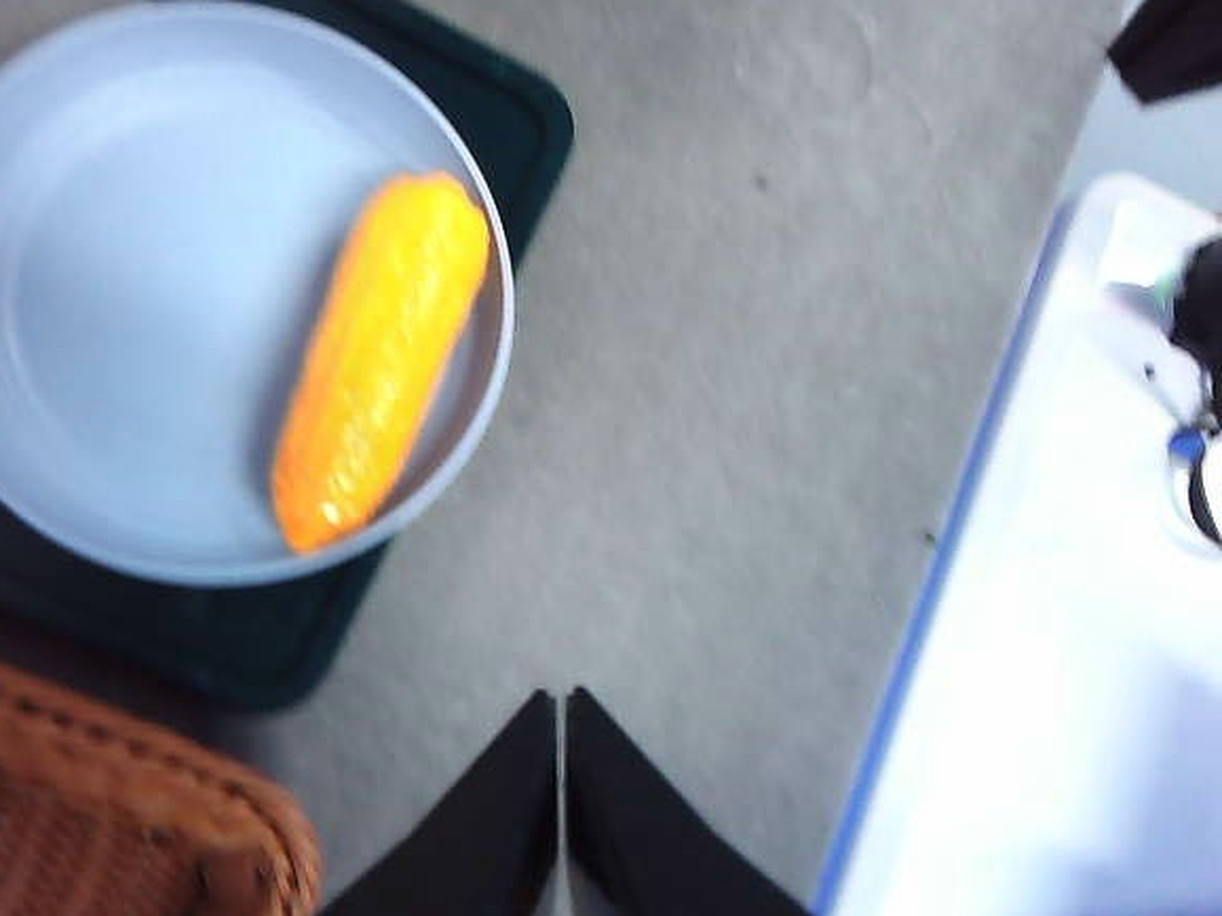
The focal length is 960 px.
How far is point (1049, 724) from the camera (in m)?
0.403
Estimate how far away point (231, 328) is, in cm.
36.5
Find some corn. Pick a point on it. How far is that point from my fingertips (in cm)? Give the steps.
Where the fingertips would meet: pixel (570, 714), depth ≈ 12.3 cm
Corn: pixel (380, 355), depth ≈ 33.5 cm
Ahead = object depth − fingertip depth = 33.5 − 12.3 = 21.2 cm
Right of the fingertips ≈ -6.5 cm
Down from the fingertips ≈ -7.5 cm
Total distance = √(ahead² + right² + down²) = √(21.2² + (-6.5)² + (-7.5)²) = 23.4 cm
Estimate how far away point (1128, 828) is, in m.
0.404
